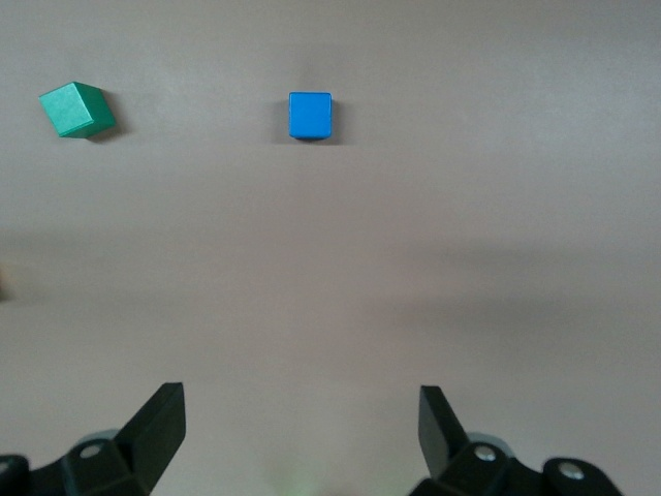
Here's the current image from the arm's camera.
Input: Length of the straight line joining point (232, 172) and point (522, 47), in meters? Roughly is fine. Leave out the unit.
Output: 0.40
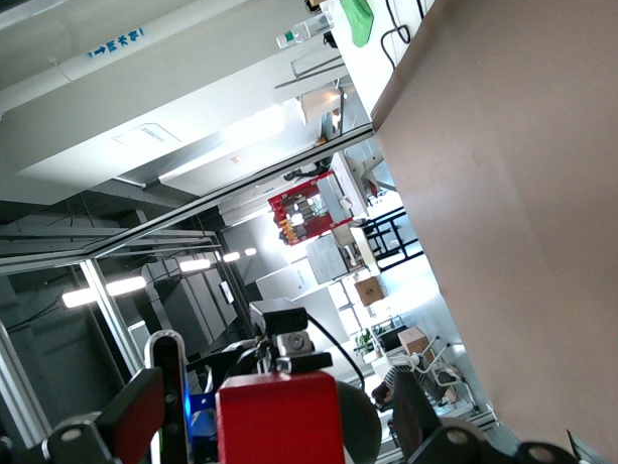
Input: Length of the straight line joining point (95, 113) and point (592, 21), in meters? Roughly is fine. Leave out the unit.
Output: 3.00
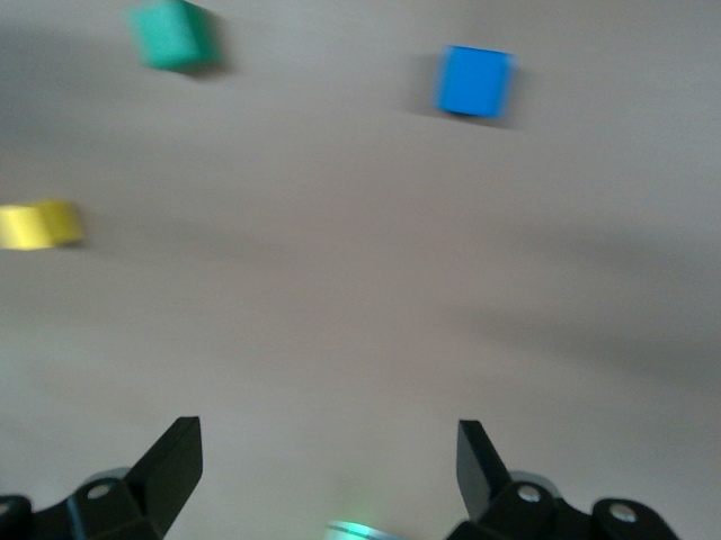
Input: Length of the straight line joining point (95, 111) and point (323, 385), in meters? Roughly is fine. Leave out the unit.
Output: 0.42
